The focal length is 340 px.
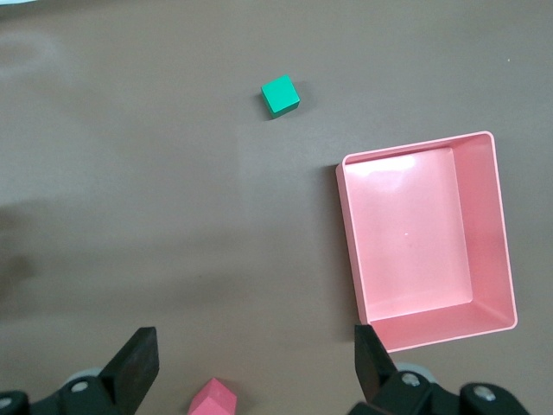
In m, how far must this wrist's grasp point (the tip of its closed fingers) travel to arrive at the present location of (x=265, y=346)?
0.511

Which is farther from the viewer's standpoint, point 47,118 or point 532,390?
point 532,390

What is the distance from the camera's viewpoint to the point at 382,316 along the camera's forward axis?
637 mm

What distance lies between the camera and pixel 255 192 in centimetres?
61.2

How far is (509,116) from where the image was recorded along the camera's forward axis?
2.014 feet

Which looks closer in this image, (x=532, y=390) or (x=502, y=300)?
(x=502, y=300)

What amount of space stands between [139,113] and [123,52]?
4.35 inches

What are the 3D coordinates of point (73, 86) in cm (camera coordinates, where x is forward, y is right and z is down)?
(59.0, -36.6, -21.7)

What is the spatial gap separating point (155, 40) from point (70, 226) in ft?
1.214

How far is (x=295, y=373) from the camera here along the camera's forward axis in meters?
0.639

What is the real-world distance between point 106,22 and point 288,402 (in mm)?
775

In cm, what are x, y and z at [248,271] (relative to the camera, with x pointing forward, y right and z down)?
(62.2, -5.6, 11.7)

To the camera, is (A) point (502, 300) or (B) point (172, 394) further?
(B) point (172, 394)

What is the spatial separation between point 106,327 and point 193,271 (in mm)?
197

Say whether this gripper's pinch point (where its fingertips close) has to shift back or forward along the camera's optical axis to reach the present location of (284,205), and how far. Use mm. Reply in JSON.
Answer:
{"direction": "forward", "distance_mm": 451}

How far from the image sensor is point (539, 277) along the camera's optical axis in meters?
0.638

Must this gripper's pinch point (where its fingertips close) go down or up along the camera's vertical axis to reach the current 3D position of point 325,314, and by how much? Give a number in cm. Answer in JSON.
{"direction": "down", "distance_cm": 14.0}

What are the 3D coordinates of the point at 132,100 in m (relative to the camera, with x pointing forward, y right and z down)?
(0.594, -0.261, -0.193)

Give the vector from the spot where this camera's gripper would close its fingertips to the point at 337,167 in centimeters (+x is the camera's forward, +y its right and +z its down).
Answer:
(42.7, 11.4, -13.3)

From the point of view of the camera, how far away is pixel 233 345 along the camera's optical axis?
0.632m

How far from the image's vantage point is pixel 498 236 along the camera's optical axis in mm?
561

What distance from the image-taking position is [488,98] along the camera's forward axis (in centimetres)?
61.1

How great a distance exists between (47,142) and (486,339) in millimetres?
902

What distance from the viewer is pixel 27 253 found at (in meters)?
0.609

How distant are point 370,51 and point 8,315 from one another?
0.823 metres
